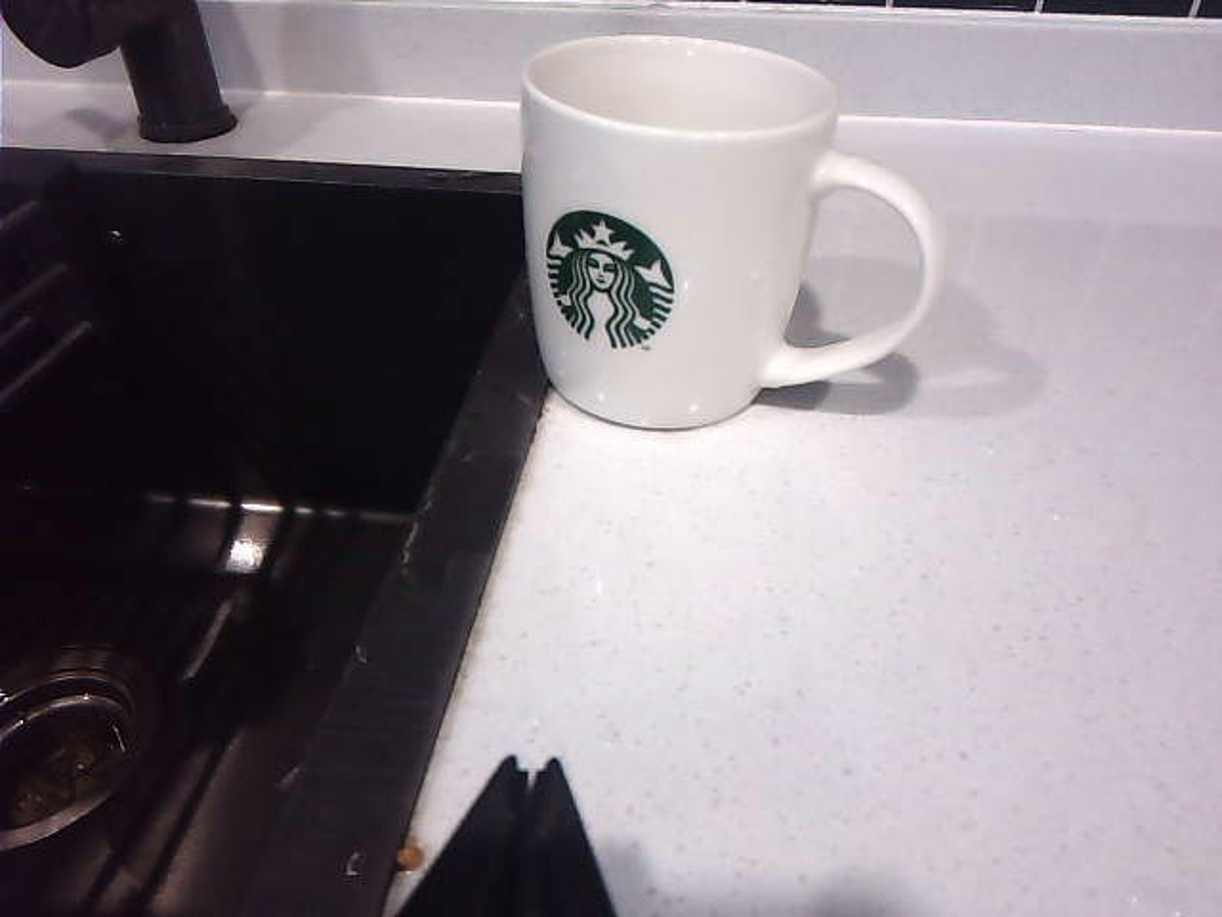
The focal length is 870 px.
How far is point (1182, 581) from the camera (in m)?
0.221
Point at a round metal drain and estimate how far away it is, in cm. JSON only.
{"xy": [79, 715], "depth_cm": 44.0}
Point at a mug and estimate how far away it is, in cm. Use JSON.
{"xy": [680, 161], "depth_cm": 20.9}
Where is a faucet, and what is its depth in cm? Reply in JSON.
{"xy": [159, 33], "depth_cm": 43.1}
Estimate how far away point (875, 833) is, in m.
0.170
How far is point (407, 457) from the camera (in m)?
0.490
